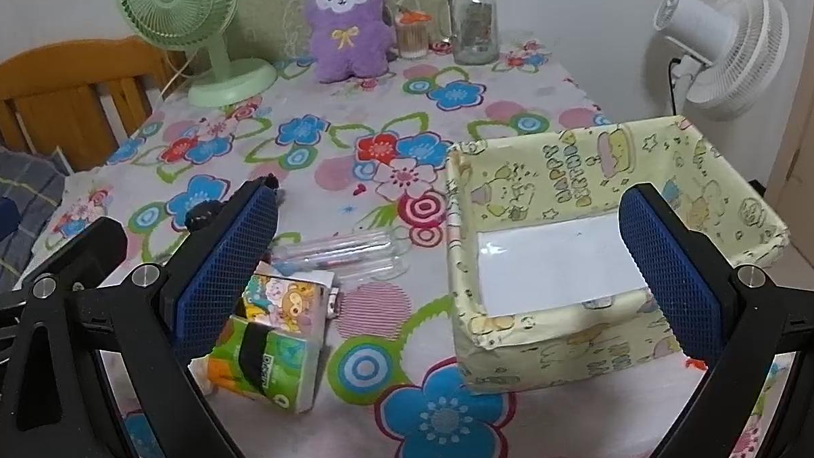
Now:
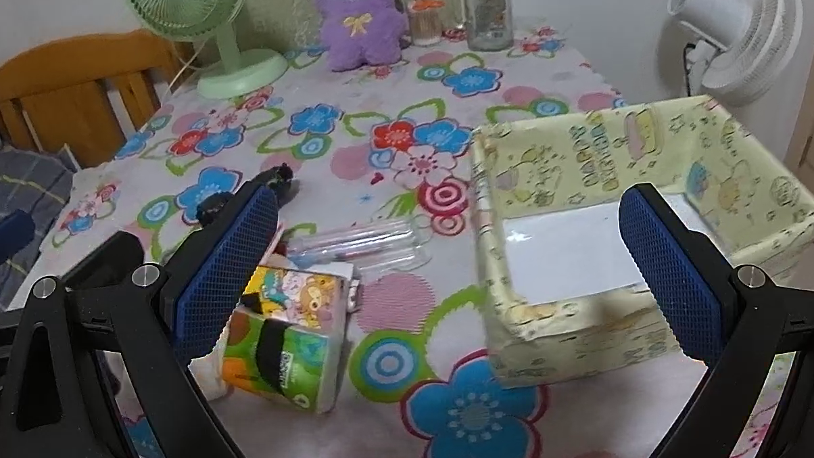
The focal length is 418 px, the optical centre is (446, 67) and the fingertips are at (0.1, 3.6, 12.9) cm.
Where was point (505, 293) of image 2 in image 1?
[468, 305]
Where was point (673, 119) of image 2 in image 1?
[645, 139]
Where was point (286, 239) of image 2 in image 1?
[271, 247]
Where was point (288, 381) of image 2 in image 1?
[269, 381]
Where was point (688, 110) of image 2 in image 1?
[661, 130]
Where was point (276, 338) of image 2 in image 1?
[258, 341]
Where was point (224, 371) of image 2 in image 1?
[209, 371]
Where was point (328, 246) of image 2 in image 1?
[310, 255]
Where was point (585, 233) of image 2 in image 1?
[558, 247]
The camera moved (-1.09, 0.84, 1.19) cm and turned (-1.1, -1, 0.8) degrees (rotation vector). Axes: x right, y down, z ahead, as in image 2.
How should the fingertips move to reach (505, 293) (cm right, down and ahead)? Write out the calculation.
In image 1: (468, 305)
Lens distortion: too large to triangulate
Estimated depth ~ 16.2 cm
Right of the camera ~ 2.6 cm
Down from the camera ~ 9.9 cm
Offset = (right, down, depth) - fingertips = (2.6, 9.9, 16.2) - (0.1, 3.6, 12.9) = (2.5, 6.3, 3.3) cm
Is that point where the fingertips would close? no
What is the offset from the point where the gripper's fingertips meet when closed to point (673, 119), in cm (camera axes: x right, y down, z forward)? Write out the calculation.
In image 1: (645, 139)
Lens distortion: too large to triangulate
Estimated depth ~ 28.9 cm
Right of the camera ~ 17.6 cm
Down from the camera ~ 4.0 cm
Offset = (right, down, depth) - fingertips = (17.6, 4.0, 28.9) - (0.1, 3.6, 12.9) = (17.5, 0.4, 16.0) cm
Is that point where the fingertips would close? no
